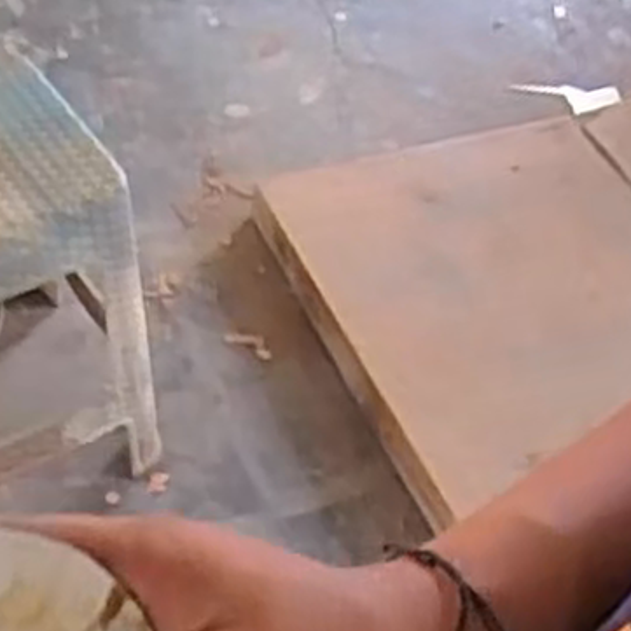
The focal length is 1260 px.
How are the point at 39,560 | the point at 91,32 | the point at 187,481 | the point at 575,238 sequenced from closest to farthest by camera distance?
1. the point at 39,560
2. the point at 187,481
3. the point at 575,238
4. the point at 91,32

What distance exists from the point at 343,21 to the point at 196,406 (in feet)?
3.050

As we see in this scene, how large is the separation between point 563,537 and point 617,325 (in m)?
1.377

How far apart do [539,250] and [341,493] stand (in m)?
0.453

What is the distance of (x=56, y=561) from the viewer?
0.310 meters

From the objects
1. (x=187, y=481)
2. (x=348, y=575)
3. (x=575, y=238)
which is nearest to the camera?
(x=348, y=575)

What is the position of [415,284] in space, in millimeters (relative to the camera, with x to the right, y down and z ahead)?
(134, -44, 1750)

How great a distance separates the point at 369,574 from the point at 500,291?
4.647ft

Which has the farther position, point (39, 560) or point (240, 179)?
point (240, 179)

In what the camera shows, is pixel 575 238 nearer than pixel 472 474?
No

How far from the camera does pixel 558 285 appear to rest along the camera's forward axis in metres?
1.748

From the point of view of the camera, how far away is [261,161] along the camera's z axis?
202.7 cm

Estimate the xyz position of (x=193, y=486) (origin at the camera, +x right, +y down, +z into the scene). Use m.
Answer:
(-0.157, 0.220, 1.616)

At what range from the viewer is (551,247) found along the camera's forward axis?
71.55 inches

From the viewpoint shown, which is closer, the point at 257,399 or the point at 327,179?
the point at 257,399

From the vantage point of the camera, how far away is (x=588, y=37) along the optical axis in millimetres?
2393

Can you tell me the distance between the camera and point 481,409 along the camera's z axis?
1656 mm

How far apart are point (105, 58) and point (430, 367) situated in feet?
2.799

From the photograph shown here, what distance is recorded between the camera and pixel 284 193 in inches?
74.51

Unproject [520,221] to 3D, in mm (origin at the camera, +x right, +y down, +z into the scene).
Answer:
(293, -138, 1872)

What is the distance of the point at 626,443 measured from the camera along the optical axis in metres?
0.399

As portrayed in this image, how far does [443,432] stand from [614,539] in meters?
1.275

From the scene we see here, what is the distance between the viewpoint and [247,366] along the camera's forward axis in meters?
1.768
